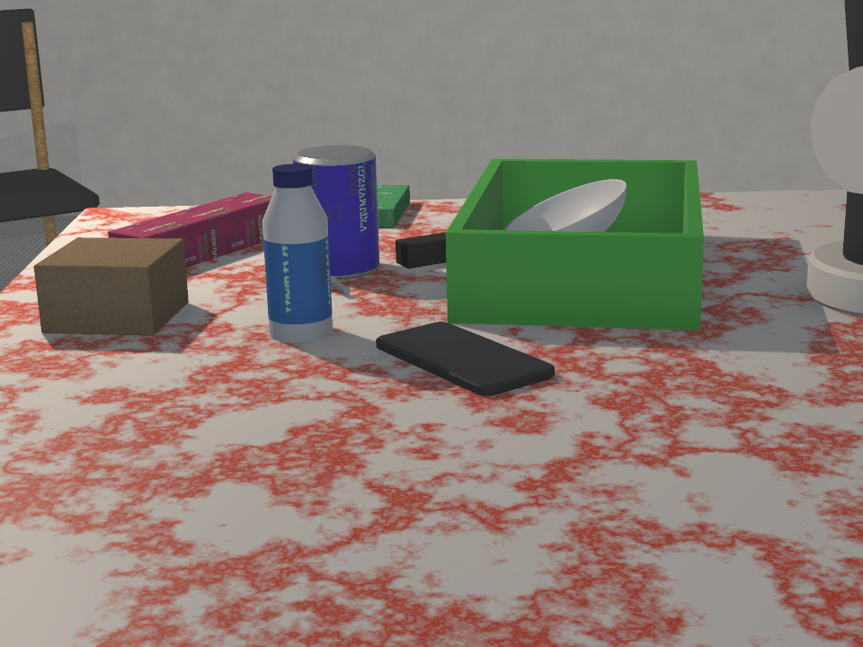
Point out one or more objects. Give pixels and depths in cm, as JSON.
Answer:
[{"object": "can", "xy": [347, 206], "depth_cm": 120.1}, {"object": "box", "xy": [111, 286], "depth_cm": 107.5}]

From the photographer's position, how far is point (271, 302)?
3.474 feet

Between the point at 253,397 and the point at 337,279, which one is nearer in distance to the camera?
the point at 253,397

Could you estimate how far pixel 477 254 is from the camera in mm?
1076

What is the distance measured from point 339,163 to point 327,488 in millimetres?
452

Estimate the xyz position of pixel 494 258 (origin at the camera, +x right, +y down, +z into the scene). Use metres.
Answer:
(0.050, -0.051, 1.074)

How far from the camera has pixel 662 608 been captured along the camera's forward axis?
662 mm

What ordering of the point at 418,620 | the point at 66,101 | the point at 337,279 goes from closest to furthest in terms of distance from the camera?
the point at 418,620, the point at 337,279, the point at 66,101

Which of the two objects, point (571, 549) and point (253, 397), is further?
point (253, 397)

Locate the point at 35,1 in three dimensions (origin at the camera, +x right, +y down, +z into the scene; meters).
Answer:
(-1.367, -1.112, 4.701)

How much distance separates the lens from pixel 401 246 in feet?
4.125

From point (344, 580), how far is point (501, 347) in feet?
1.144

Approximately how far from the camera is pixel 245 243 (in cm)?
133.8

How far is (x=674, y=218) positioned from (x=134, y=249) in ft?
1.735

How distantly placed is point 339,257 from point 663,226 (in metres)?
0.336

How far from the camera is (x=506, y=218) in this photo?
136.1 centimetres

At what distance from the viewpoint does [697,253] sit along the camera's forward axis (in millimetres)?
1047

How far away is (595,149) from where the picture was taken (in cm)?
435.2
